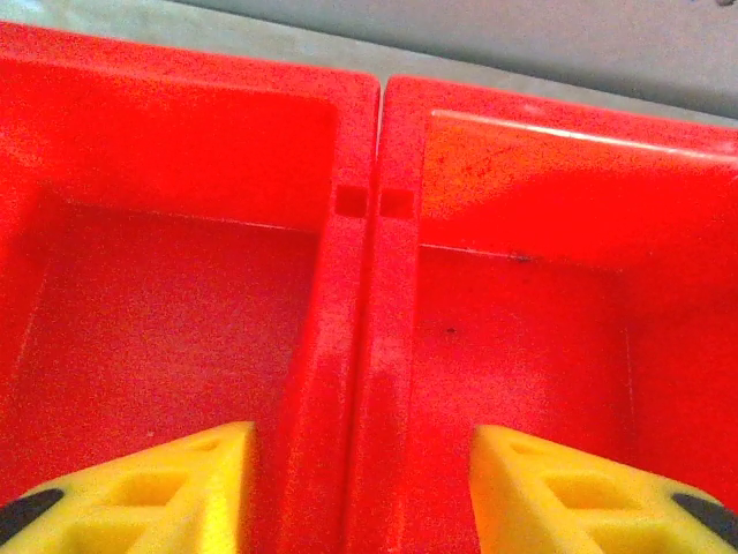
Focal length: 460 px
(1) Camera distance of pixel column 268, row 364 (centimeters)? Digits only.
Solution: 16.0
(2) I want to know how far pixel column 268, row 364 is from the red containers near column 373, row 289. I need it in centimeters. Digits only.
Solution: 8.2
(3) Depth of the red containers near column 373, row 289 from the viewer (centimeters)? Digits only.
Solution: 9.1
